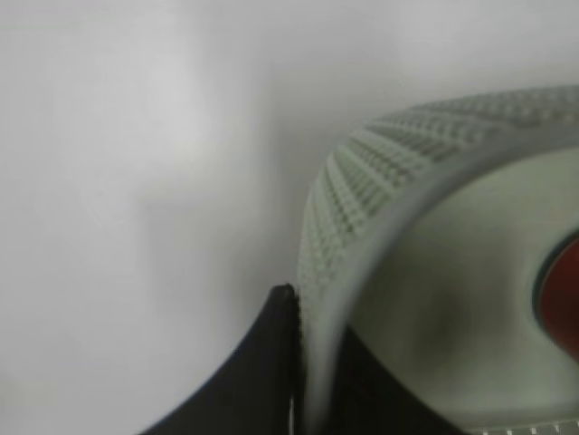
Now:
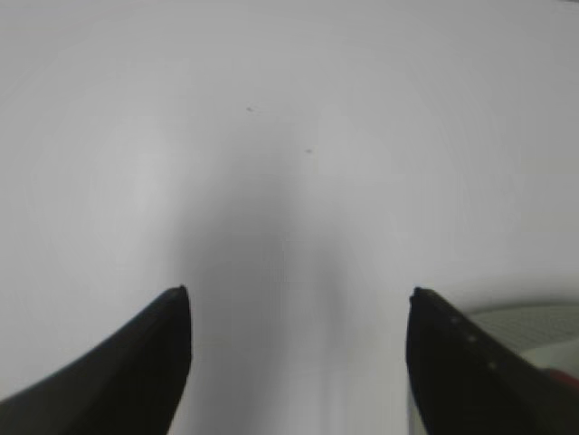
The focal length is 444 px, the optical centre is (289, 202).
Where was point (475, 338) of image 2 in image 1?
on the gripper
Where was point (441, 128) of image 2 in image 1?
out of view
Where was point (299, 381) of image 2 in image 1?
[195, 250]
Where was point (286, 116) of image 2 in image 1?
out of view
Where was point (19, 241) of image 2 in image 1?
out of view
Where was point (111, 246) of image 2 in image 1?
out of view
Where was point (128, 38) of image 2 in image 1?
out of view
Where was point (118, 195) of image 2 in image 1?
out of view
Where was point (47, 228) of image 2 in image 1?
out of view
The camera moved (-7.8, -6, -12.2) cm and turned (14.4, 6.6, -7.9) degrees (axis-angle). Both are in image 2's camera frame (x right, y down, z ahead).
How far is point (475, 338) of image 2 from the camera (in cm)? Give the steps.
In image 1: it moves with the camera, so can't triangulate
Depth by eye ≈ 9.1 cm
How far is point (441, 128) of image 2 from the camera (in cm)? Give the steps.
In image 1: out of view, so can't triangulate
Depth by eye ≈ 32.3 cm
